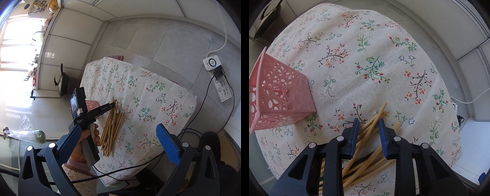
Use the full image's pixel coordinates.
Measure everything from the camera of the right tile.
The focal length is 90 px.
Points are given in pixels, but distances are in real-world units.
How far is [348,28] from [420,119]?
21.1 centimetres

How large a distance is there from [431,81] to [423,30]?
25.00 inches

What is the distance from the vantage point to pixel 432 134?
12.2 centimetres

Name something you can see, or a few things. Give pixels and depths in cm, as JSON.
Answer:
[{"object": "worktop", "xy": [369, 67], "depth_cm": 13.5}]

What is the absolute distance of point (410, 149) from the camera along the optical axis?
2.47 inches

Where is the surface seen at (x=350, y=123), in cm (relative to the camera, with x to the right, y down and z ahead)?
(-2.7, 3.4, 12.5)

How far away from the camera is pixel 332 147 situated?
65 millimetres

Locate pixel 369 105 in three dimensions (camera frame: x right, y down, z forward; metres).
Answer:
(0.000, 0.009, 0.128)

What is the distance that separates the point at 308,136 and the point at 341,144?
98mm

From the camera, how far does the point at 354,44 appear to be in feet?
0.463

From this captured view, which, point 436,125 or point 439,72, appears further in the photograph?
point 439,72

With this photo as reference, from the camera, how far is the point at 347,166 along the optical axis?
0.363ft

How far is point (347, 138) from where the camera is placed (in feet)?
0.270

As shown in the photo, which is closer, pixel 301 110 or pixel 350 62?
pixel 301 110

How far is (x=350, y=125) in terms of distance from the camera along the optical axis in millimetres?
125

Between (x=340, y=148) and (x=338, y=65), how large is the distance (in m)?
0.120

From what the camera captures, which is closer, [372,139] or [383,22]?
[372,139]

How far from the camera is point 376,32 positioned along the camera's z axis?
0.473 feet
